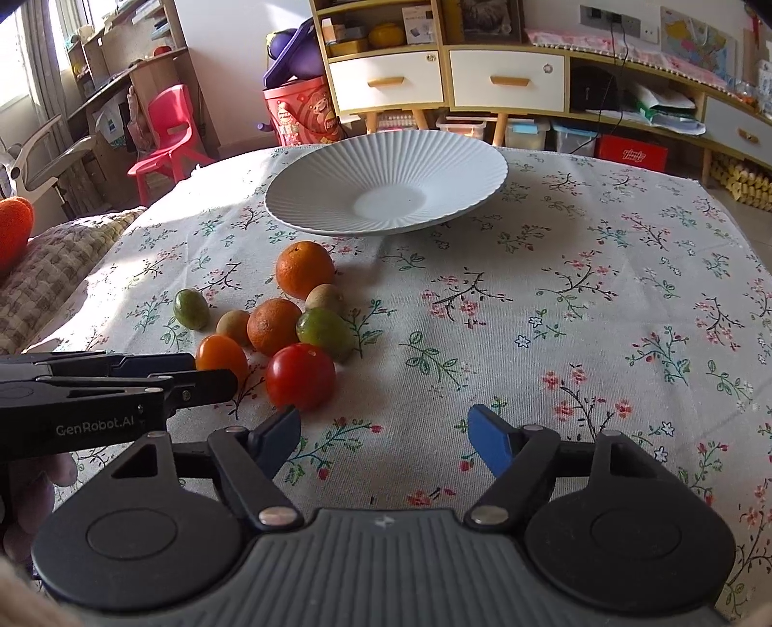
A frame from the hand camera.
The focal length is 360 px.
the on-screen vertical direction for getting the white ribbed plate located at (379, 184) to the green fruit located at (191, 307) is down
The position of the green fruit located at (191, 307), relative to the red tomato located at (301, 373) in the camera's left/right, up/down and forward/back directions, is 0.101 meters left, 0.037 meters up and 0.065 meters forward.
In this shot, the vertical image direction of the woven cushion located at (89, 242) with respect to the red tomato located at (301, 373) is up.
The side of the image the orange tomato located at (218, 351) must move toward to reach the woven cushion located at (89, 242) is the left.
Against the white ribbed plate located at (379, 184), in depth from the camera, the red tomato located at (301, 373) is closer.
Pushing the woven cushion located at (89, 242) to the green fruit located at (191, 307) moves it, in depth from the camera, closer
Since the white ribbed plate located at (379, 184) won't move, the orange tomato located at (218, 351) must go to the right in the image to meet it.
